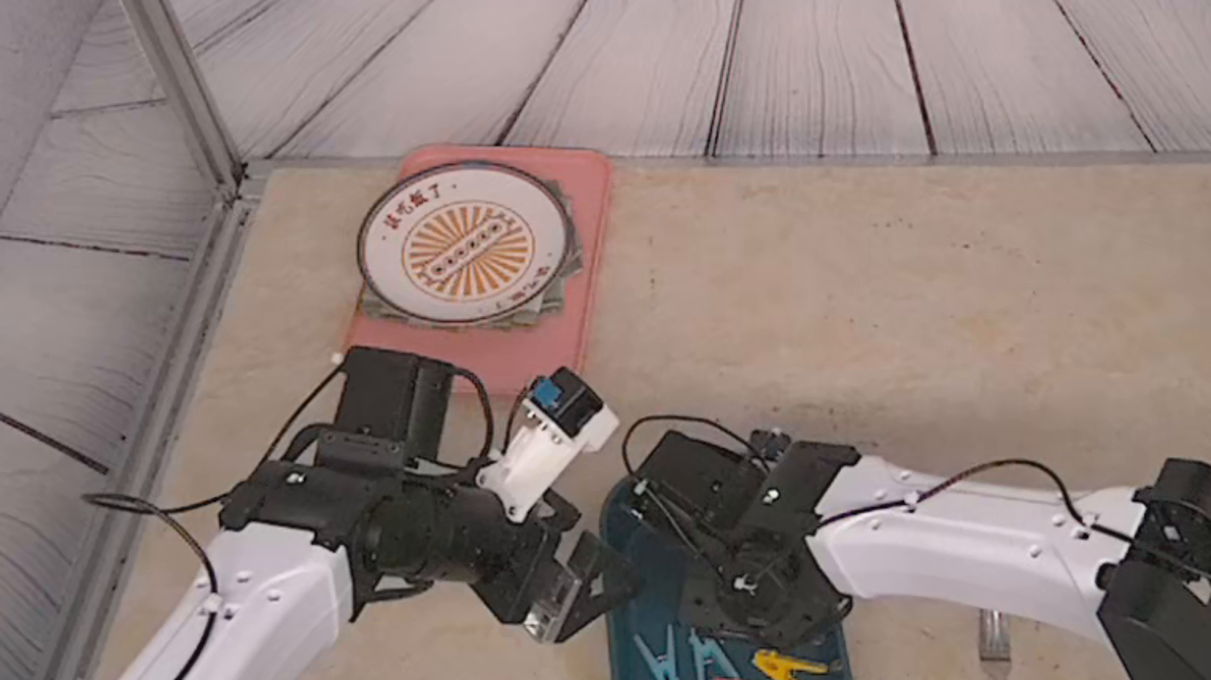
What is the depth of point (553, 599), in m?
0.725
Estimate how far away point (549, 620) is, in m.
0.723
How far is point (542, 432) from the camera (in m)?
0.738
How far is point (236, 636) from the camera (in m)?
0.518
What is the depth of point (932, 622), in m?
0.920
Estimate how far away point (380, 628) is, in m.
0.922
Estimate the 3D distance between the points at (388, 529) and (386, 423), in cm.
7.2
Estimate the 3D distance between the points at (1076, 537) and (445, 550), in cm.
35.8
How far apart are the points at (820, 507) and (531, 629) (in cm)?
21.1
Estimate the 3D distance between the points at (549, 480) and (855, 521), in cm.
21.0
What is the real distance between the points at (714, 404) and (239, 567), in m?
0.542
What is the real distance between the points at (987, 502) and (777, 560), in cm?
12.6
